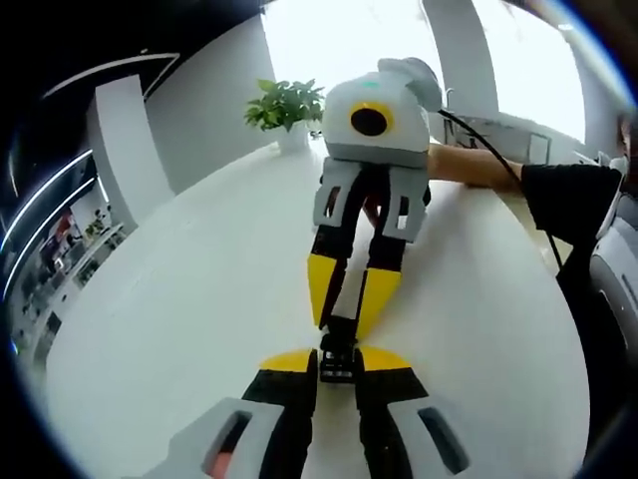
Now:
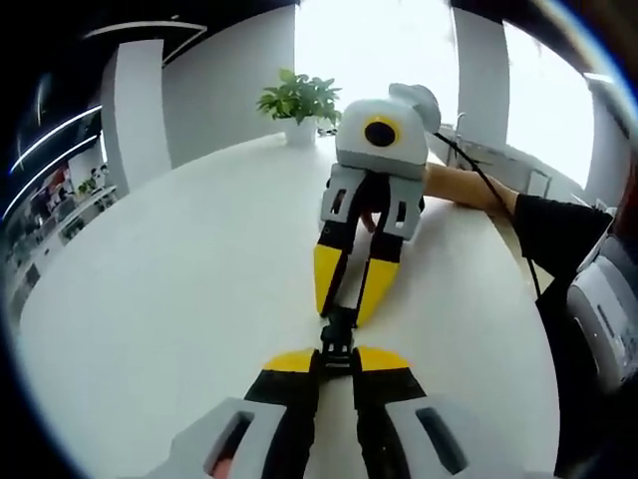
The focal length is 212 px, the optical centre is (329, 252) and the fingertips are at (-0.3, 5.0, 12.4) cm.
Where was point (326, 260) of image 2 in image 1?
[320, 272]
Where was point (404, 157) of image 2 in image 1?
[401, 144]
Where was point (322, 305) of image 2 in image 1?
[319, 319]
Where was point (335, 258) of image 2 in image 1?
[329, 269]
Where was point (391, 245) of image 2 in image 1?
[392, 250]
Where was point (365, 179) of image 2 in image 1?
[360, 173]
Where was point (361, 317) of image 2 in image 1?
[361, 329]
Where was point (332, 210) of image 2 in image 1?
[326, 211]
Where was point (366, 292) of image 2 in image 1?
[365, 303]
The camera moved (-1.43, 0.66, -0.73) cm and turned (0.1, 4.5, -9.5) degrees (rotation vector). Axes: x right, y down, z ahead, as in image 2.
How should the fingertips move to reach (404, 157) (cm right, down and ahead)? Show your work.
Match in image 1: (401, 144)
Lens distortion: too large to triangulate
Depth by eye ≈ 14.5 cm
Right of the camera ≈ 5.8 cm
Down from the camera ≈ -7.3 cm
From the fingertips = (right, down, depth) - fingertips = (5.8, -7.3, 14.5) - (-0.3, 5.0, 12.4) = (6.1, -12.3, 2.1) cm
Would closing now pinch that exact spot? no
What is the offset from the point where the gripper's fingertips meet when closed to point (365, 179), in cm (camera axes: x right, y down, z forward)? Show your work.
Match in image 1: (360, 173)
Lens distortion: small
Corrected for the turn = (360, 173) rotated by (-0.1, -4.5, 9.5) degrees = (356, 179)
Shift in x = 356 - 365 = -9 px, too small to triangulate
Depth by eye ≈ 17.3 cm
Right of the camera ≈ 3.1 cm
Down from the camera ≈ -6.3 cm
From the fingertips = (right, down, depth) - fingertips = (3.1, -6.3, 17.3) - (-0.3, 5.0, 12.4) = (3.4, -11.3, 4.9) cm
Would closing now pinch that exact spot? no
